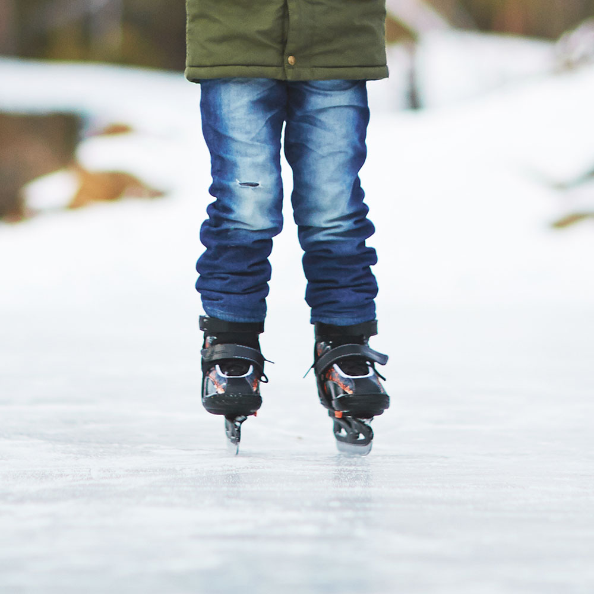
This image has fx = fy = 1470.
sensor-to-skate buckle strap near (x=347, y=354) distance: 8.9 feet
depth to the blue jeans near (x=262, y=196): 8.8 feet
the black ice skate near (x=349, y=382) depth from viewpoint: 8.8 feet
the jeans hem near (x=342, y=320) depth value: 9.0 feet
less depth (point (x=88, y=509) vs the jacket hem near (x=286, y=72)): point (x=88, y=509)
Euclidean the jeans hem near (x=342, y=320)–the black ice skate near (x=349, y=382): 0.4 feet
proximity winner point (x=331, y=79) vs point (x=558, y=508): point (x=558, y=508)
